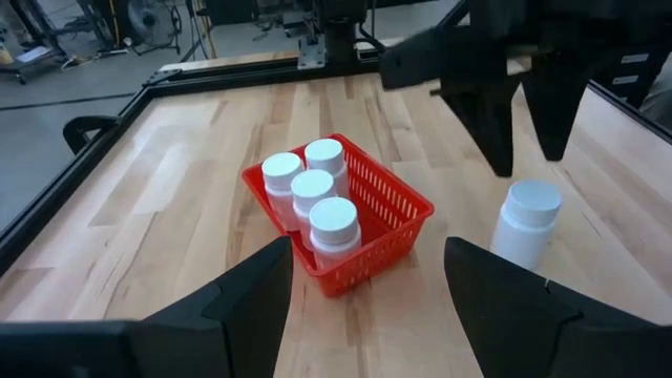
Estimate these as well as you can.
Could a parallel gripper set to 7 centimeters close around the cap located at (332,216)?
Yes
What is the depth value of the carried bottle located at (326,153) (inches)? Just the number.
12.3
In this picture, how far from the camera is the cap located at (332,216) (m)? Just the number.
0.249
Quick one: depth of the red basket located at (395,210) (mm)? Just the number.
312
